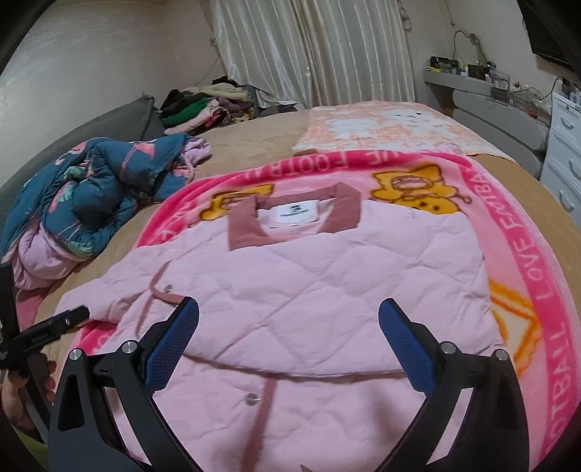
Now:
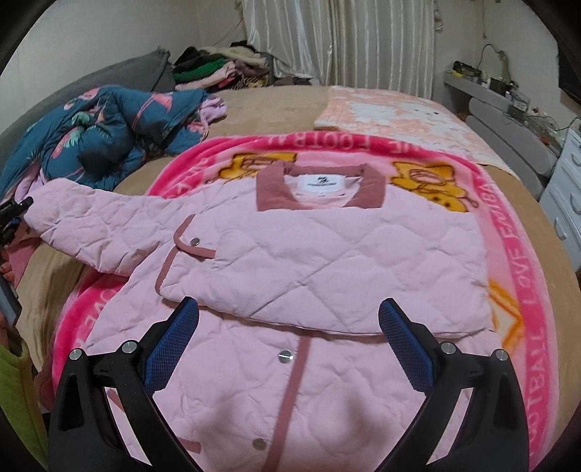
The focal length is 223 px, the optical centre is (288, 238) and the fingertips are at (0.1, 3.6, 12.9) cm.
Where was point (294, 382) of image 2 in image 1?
[260, 424]
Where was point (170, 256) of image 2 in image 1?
[147, 304]
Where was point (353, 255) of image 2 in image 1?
[316, 288]
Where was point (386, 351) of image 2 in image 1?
[358, 390]
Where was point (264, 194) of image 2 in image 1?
[233, 233]
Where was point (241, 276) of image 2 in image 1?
[205, 320]
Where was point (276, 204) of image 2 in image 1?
[246, 242]
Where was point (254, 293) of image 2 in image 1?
[215, 338]
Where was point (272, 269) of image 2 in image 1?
[232, 311]
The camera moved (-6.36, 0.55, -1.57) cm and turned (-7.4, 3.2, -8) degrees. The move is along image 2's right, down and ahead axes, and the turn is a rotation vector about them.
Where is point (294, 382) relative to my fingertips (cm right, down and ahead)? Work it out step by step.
Same point in image 1: (260, 424)
Lens distortion: too large to triangulate
Estimated depth: about 18.4 cm
Right of the camera: about 0.6 cm
Down from the camera: about 14.0 cm
Offset = (right, down, depth) - fingertips = (0.6, 14.0, 18.4) - (0.1, 3.6, 12.9) = (0.5, 10.4, 5.5) cm
Is that point where the fingertips would close? no
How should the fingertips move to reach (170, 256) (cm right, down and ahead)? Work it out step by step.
Same point in image 1: (147, 304)
Lens distortion: too large to triangulate
Estimated depth: about 27.6 cm
Right of the camera: about -16.3 cm
Down from the camera: about 2.6 cm
Offset = (right, down, depth) - fingertips = (-16.3, 2.6, 27.6) - (0.1, 3.6, 12.9) = (-16.4, -1.0, 14.7) cm
Is that point where the fingertips would close? no
